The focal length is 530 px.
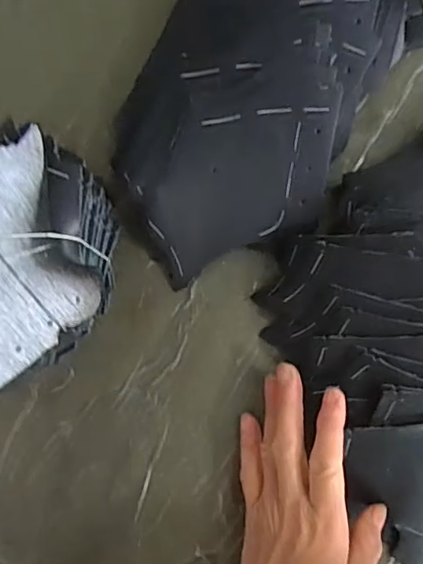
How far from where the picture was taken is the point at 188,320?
364 mm

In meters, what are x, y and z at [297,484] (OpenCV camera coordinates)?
(0.051, 0.121, 0.295)

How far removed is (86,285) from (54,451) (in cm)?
13.6

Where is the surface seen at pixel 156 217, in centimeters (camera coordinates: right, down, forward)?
(-3.4, -3.8, 35.4)

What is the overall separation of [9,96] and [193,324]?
20.4 cm

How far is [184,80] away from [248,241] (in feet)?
0.34

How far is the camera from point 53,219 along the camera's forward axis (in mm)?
295

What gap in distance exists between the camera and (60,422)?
14.13 inches

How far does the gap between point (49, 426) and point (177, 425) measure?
8.8cm

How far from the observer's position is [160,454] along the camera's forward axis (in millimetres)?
349

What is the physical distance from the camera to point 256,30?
1.109 ft

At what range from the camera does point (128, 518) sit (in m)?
0.34

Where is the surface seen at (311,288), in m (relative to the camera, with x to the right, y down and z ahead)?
(0.063, 0.006, 0.329)

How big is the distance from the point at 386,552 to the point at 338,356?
0.14 m

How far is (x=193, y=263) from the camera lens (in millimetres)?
364

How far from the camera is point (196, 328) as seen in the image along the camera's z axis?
363mm

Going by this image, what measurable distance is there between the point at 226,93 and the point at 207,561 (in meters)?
0.30

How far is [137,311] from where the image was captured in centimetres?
36.7
